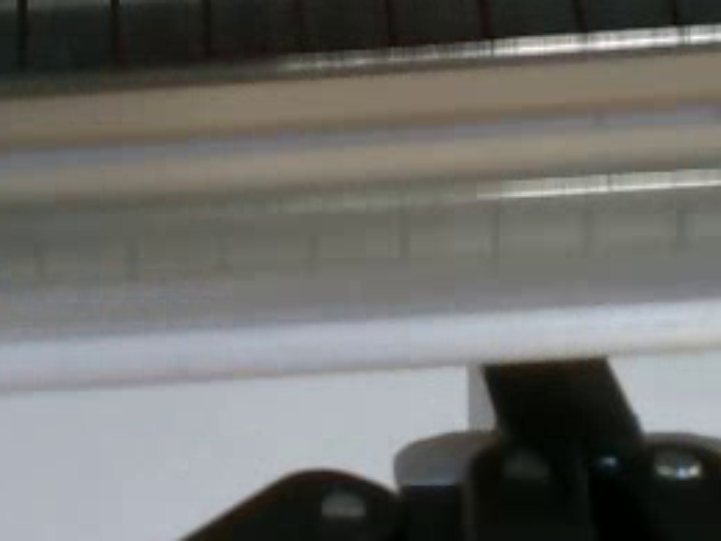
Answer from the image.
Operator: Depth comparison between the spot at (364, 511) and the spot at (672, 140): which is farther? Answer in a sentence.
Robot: Out of the spot at (364, 511) and the spot at (672, 140), the one further from the camera is the spot at (672, 140).
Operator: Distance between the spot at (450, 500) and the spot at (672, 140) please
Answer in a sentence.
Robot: The distance of the spot at (450, 500) from the spot at (672, 140) is about 263 mm.
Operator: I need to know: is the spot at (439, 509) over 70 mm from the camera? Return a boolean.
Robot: true
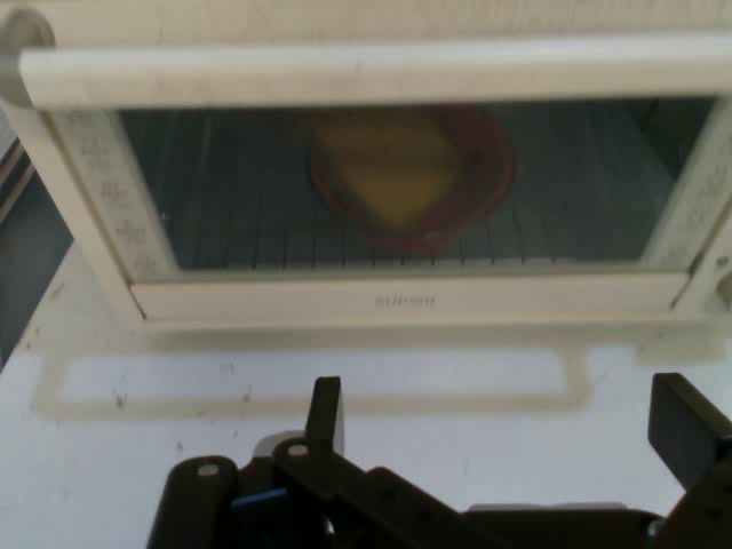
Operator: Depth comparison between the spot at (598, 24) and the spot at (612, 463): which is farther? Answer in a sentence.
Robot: Out of the spot at (598, 24) and the spot at (612, 463), the one further from the camera is the spot at (612, 463).
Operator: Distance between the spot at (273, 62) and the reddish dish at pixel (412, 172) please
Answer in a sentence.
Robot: The distance of the spot at (273, 62) from the reddish dish at pixel (412, 172) is about 164 mm.
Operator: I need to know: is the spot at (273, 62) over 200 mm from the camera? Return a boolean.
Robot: true
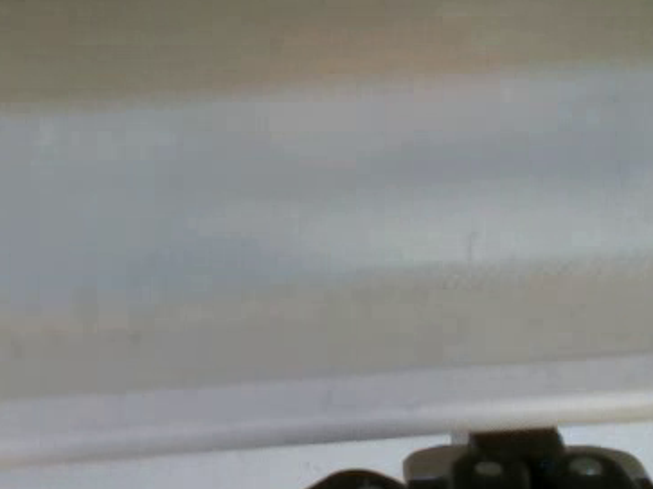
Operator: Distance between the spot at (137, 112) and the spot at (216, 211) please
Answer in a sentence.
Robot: The distance of the spot at (137, 112) from the spot at (216, 211) is about 47 mm.
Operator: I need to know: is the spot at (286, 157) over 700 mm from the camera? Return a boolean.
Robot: false
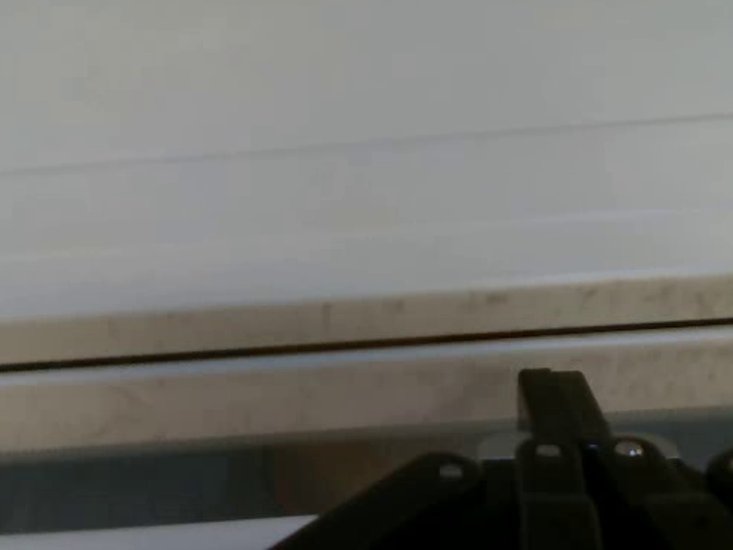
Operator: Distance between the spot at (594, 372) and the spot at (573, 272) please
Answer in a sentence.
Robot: The distance of the spot at (594, 372) from the spot at (573, 272) is about 27 mm.
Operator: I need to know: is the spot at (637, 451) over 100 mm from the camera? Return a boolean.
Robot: true
